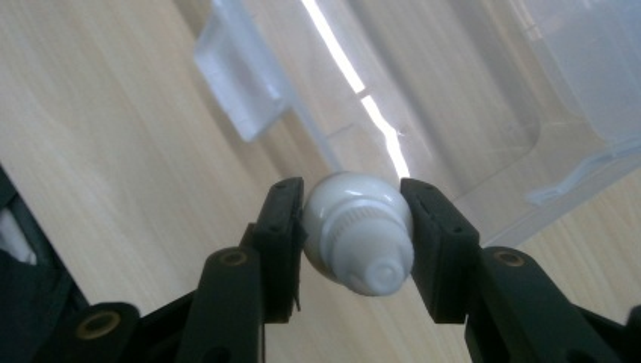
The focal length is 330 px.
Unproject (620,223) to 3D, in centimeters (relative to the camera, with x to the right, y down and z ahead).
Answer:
(26.6, 3.6, 28.7)

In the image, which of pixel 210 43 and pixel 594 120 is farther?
pixel 594 120

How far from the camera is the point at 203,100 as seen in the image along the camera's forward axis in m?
0.261

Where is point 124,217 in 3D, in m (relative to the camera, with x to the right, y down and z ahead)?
(-0.154, 0.027, 0.259)

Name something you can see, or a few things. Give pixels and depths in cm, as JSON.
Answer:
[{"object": "box", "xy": [467, 97], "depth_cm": 27.4}, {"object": "small white bottle", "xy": [357, 235], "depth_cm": 7.3}]

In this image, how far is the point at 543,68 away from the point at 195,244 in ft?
1.066

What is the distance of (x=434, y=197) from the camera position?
0.093 metres

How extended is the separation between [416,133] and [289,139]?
0.105m

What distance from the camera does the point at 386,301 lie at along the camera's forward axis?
0.902ft

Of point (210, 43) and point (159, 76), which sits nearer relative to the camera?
point (210, 43)

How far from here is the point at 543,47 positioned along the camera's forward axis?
0.906 ft

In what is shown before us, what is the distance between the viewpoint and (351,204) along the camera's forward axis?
81 millimetres

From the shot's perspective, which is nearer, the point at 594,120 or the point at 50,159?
the point at 50,159

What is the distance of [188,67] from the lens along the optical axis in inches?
10.25

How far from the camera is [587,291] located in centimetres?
28.8

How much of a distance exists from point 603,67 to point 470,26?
0.122m

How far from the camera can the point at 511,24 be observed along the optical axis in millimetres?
274

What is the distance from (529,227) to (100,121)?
363 mm
